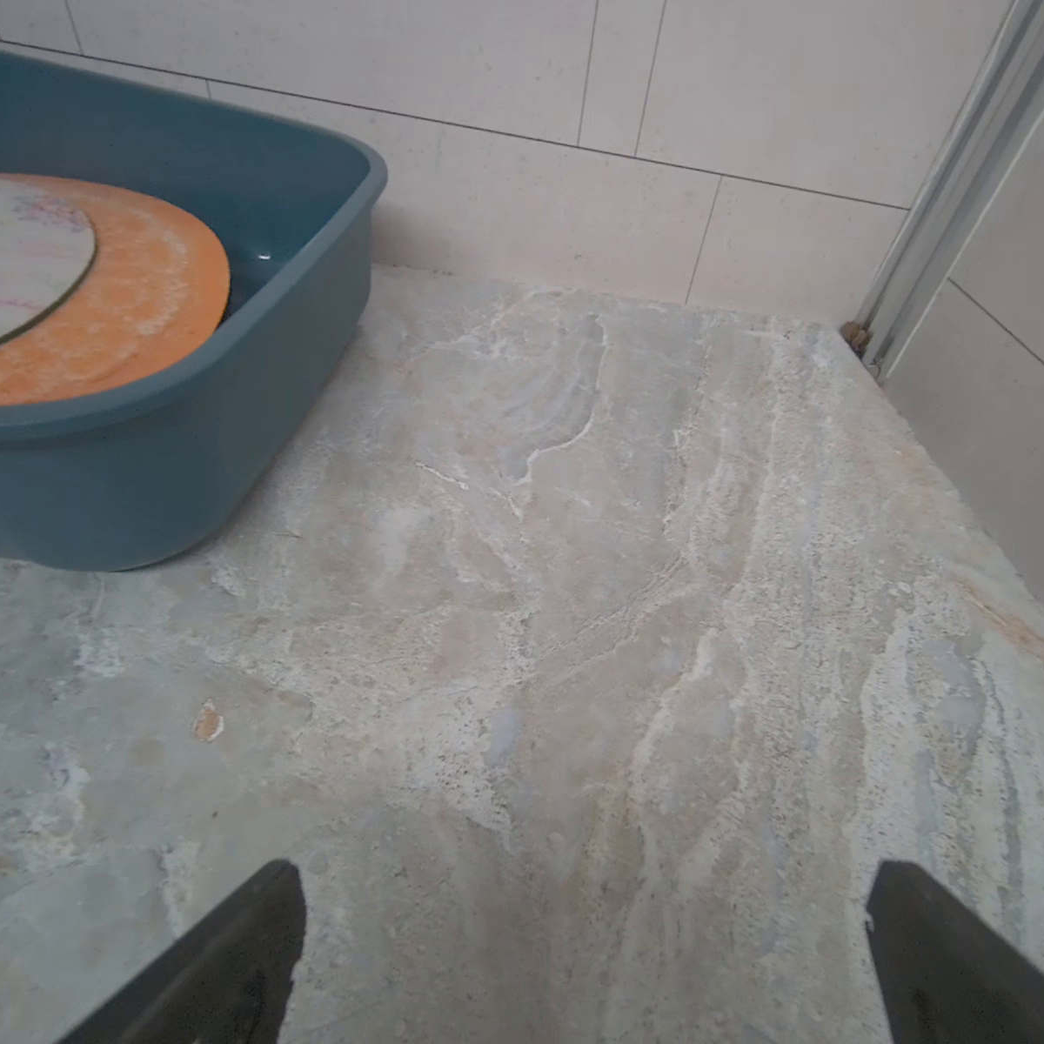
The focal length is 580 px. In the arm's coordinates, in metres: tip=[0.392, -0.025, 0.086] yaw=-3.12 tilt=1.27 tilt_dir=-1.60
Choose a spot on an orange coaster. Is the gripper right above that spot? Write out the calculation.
Orange coaster: at (148, 302)
Going straight down, the gripper lands at: (543, 988)
Gap right in the image ≈ -0.188 m
Gap up in the image ≈ 0.214 m
Image right, in the arm's axes = (cos(yaw), sin(yaw)) = (cos(-3.12), sin(-3.12)) = (-1.000, -0.022)
Image up, in the arm's axes = (-sin(yaw), cos(yaw)) = (0.022, -1.000)
Move = gap right × image right + gap up × image up = -0.188 × (-1.000, -0.022) + 0.214 × (0.022, -1.000) = (0.193, -0.210) m
New position = tip + move = (0.392, -0.025) + (0.193, -0.210) = (0.585, -0.235) m
Distance to move = √(0.193² + (-0.210)²) = 0.285 m
Lined up (within 0.02 m)? 0.285 ≥ 0.02, so no
